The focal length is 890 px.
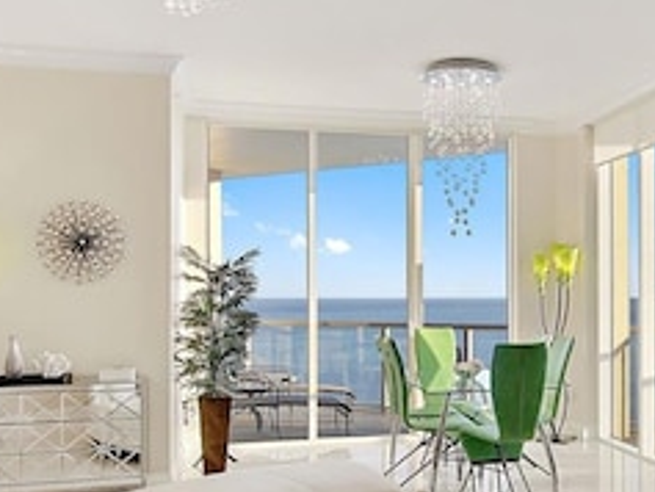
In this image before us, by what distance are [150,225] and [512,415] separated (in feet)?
8.61

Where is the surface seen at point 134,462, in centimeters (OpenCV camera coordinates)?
(-116, 136, 574)

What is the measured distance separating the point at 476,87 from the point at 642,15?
1445mm

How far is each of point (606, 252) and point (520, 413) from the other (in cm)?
288

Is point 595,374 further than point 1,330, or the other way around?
point 595,374

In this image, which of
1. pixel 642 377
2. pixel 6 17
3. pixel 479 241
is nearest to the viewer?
pixel 6 17

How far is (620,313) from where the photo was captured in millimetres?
7355

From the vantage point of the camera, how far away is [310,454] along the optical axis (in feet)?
24.0

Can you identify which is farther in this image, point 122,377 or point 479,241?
point 479,241

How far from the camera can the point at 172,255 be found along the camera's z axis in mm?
6121

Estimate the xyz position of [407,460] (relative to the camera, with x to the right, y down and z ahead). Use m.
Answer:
(0.64, 1.67, 6.81)

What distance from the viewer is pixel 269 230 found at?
7.77m

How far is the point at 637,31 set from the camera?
195 inches

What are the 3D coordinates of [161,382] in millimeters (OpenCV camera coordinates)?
(-1026, 892, 5965)

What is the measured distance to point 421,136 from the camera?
308 inches

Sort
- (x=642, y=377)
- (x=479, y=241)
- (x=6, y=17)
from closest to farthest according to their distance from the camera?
1. (x=6, y=17)
2. (x=642, y=377)
3. (x=479, y=241)

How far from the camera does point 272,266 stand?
773cm

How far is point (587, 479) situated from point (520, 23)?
311cm

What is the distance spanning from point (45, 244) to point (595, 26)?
360cm

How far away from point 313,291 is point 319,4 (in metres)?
3.35

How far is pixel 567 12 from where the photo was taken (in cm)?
468

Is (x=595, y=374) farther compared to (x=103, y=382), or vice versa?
(x=595, y=374)

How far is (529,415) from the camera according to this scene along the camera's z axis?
17.0 ft
